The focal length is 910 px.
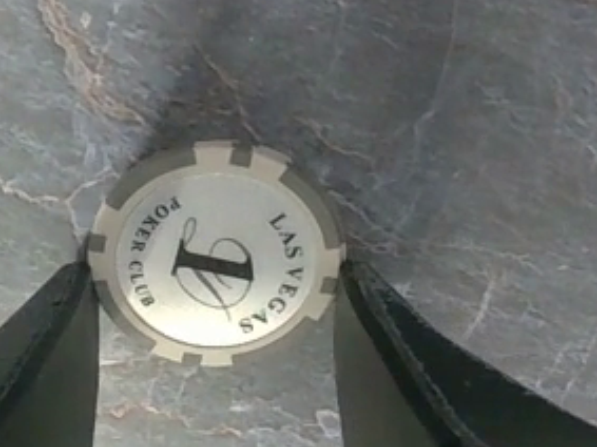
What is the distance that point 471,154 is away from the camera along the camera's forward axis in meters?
0.147

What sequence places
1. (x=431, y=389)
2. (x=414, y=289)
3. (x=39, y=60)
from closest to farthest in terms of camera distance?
(x=431, y=389), (x=39, y=60), (x=414, y=289)

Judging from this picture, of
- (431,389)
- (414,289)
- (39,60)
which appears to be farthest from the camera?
(414,289)

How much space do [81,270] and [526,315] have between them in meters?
0.077

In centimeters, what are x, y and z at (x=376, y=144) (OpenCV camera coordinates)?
(1.2, -1.3, 14.4)

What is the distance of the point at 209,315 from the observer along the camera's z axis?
0.149 metres

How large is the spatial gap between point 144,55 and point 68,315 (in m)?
0.042

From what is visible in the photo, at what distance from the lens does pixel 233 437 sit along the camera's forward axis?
0.170 meters

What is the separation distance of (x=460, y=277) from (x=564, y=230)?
0.061 ft

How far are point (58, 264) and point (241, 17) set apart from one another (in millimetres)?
52

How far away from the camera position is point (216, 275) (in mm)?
145

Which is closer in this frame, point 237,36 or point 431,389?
point 431,389

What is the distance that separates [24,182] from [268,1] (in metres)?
0.048

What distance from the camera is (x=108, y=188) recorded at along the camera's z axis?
144mm

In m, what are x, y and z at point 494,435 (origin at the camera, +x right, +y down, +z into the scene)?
(0.017, 0.018, 0.080)

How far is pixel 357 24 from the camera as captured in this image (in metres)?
0.134

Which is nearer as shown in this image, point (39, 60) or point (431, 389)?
point (431, 389)

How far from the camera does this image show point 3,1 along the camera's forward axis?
0.420ft

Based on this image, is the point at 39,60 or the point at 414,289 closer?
the point at 39,60

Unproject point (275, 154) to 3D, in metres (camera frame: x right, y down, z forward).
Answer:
(-0.004, -0.011, 0.140)

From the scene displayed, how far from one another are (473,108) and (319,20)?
2.8cm

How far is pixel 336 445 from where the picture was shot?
17.3 cm

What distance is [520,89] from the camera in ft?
0.466
